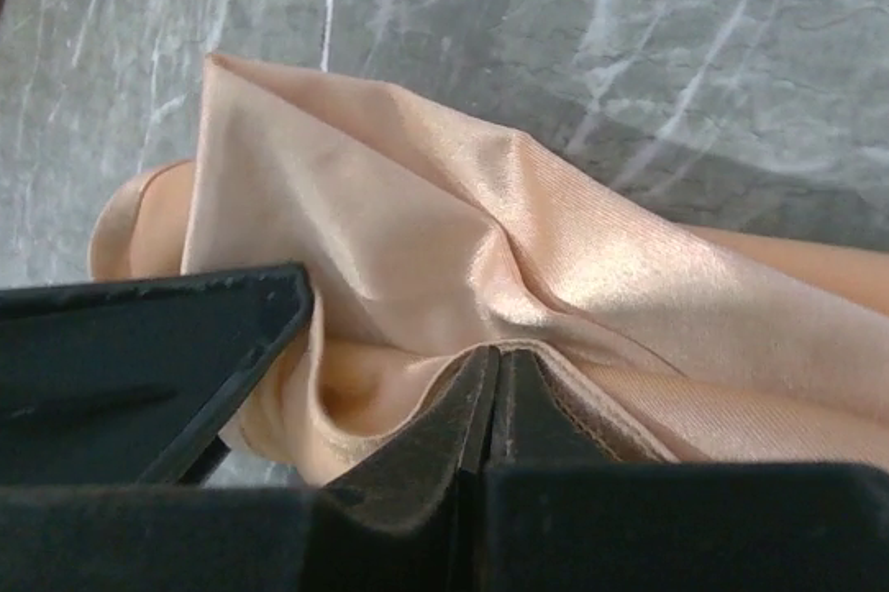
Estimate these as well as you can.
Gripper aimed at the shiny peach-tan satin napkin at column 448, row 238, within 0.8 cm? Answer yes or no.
No
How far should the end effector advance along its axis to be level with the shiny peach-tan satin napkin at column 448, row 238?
About 2.0 cm
